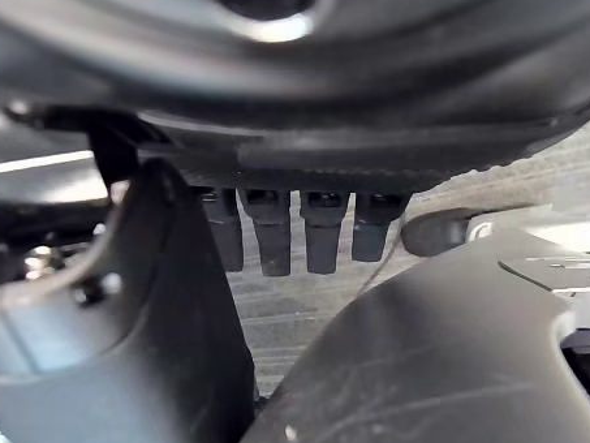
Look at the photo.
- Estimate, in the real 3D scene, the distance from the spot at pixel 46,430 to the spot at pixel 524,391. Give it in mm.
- Approx. 65 millimeters
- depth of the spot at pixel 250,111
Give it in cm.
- Approx. 6 centimeters
